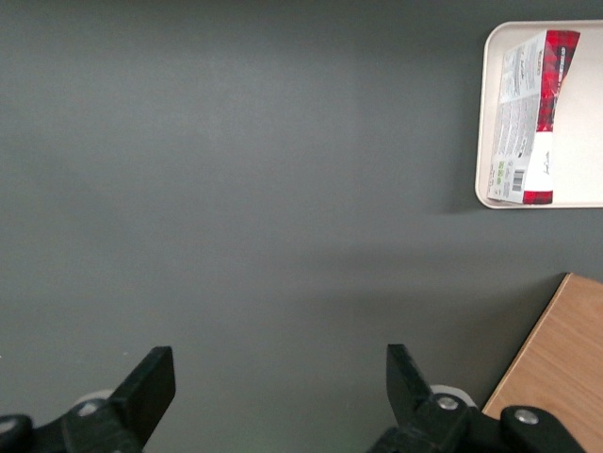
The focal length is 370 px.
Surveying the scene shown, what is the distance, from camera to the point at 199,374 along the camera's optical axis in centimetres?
62.6

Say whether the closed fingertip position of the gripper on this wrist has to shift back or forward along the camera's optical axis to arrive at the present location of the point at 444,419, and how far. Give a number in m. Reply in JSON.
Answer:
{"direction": "back", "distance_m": 0.068}

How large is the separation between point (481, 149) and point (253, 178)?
35.1 centimetres

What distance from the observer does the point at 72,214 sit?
1.886 feet

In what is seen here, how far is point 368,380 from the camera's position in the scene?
24.70 inches

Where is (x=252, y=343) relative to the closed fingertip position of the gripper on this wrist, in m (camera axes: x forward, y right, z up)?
(0.452, -0.076, -0.137)

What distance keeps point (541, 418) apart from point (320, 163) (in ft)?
1.618

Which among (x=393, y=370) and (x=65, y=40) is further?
(x=65, y=40)

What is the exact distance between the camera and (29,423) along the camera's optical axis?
0.101 metres

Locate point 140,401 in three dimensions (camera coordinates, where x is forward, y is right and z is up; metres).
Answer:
(0.119, -0.054, -0.056)

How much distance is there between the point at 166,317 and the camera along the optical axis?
0.607 meters

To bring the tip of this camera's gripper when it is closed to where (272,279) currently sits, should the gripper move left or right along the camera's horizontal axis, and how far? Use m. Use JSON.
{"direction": "left", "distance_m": 0.039}

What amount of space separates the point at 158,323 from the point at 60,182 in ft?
0.886

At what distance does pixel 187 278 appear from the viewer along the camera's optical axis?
23.40 inches

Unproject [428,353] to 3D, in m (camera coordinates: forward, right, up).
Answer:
(0.618, 0.210, -0.207)

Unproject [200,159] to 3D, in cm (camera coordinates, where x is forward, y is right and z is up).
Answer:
(55.9, -15.9, 10.9)

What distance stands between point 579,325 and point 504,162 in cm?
25.9

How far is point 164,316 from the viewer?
0.607 meters

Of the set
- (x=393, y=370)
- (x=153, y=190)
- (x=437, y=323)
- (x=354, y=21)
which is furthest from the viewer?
(x=437, y=323)

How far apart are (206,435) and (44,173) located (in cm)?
51.6

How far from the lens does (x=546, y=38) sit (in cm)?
43.8

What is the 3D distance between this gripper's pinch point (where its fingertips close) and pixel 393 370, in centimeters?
5.3

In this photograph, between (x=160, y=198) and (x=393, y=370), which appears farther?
(x=160, y=198)

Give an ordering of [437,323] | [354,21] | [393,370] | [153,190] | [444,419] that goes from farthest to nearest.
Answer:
1. [437,323]
2. [153,190]
3. [354,21]
4. [393,370]
5. [444,419]

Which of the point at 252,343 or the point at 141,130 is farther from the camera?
the point at 252,343

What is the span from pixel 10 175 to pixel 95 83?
19.8 centimetres

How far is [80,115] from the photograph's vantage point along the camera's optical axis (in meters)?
0.547
